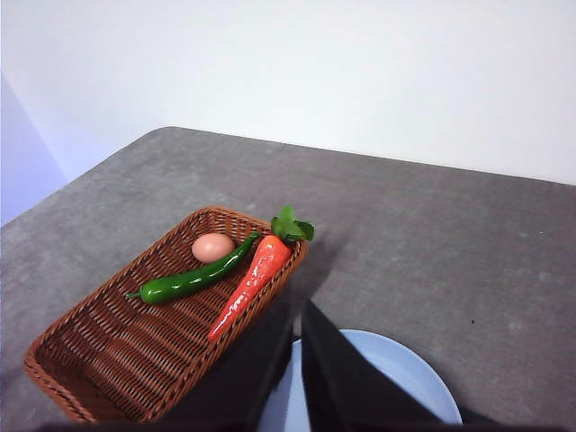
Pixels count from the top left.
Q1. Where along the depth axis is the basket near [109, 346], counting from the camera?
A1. 47.9 cm

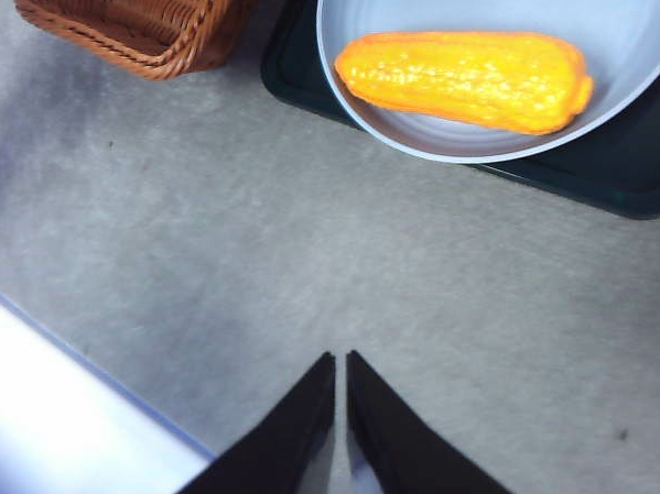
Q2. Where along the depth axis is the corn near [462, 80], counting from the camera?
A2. 25.0 cm

